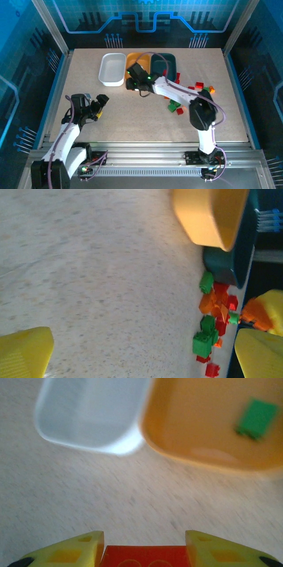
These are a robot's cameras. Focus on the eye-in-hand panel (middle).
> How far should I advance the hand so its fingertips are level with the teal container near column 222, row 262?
27.2 cm
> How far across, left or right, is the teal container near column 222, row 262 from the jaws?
15.7 cm right
